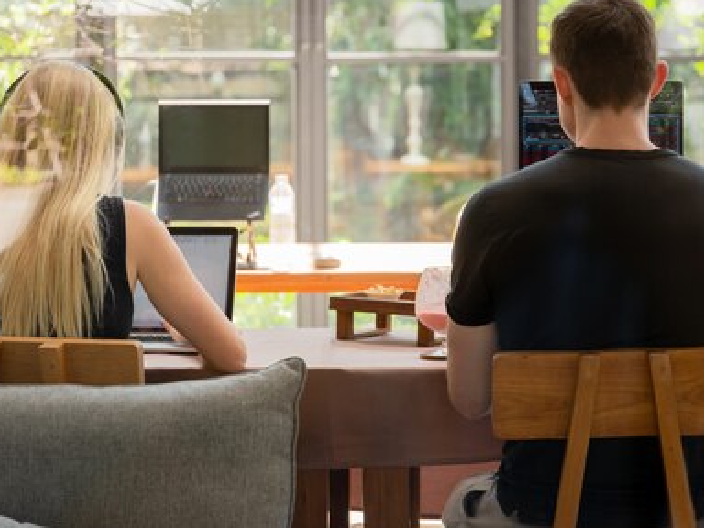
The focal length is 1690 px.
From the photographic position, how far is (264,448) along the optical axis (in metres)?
2.03

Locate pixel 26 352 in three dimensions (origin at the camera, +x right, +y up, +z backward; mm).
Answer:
(-461, -126, -2412)

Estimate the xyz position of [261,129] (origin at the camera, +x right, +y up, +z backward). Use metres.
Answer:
(-0.29, 0.43, -5.40)

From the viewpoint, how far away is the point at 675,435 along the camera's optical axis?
2.13m

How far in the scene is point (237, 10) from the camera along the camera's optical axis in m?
6.83

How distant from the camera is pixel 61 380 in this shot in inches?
93.9

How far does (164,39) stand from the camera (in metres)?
6.80

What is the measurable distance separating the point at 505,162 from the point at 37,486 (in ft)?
16.9

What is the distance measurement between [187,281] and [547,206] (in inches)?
25.5

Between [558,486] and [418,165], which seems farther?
[418,165]

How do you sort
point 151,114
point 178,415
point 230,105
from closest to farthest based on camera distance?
point 178,415 < point 230,105 < point 151,114

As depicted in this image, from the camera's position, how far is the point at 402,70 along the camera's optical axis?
6906 mm

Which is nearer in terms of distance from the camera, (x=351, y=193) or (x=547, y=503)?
(x=547, y=503)

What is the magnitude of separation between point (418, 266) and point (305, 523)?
2.08 m

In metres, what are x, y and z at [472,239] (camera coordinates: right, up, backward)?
(0.16, 0.03, -2.23)

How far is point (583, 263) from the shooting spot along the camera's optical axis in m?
2.19

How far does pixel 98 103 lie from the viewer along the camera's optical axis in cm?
263

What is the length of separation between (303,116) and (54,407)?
4935 mm

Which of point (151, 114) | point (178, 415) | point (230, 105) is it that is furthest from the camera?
point (151, 114)

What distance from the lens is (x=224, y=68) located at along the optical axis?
6852 millimetres

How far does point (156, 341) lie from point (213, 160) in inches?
104

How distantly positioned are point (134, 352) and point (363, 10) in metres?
4.65

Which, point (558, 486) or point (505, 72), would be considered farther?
point (505, 72)
